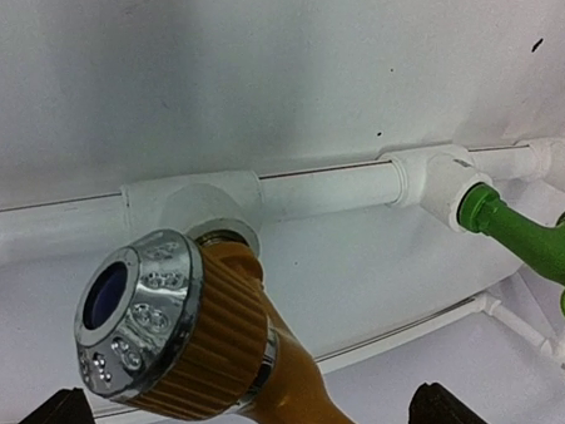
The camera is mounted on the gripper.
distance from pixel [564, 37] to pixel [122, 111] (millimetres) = 277
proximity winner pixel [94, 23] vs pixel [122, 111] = pixel [94, 23]
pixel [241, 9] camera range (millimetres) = 147
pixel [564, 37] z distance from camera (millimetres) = 233
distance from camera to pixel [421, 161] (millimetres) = 243
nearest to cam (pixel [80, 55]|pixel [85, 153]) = pixel [80, 55]
